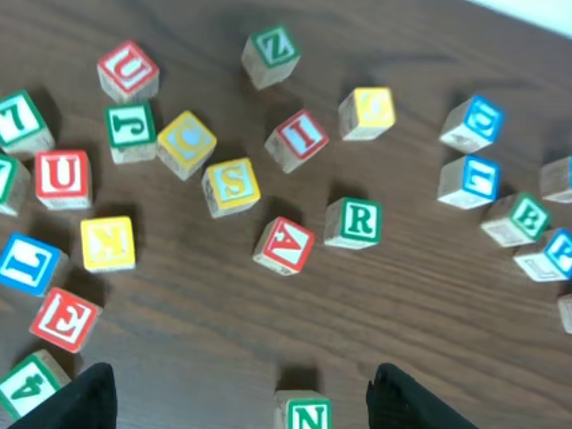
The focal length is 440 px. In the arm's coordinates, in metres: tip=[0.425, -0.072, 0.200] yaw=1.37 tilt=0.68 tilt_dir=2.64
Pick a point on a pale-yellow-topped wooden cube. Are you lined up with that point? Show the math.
Pale-yellow-topped wooden cube: pixel (365, 112)
Going straight down, the gripper lands at: (167, 340)
Gap right in the image: about 0.134 m
Gap up in the image: about 0.164 m
Image right, in the arm's axes = (cos(yaw), sin(yaw)) = (cos(1.37), sin(1.37)) = (0.199, 0.980)
Image up, in the arm's axes = (-sin(yaw), cos(yaw)) = (-0.980, 0.199)
Move = gap right * image right + gap up * image up = 0.134 * (0.199, 0.980) + 0.164 * (-0.980, 0.199) = (-0.134, 0.164) m
New position = tip + move = (0.425, -0.072) + (-0.134, 0.164) = (0.291, 0.092) m
Distance to move = sqrt((-0.134)^2 + 0.164^2) = 0.212 m
Lined up (within 0.02 m)? 0.212 >= 0.02, so no
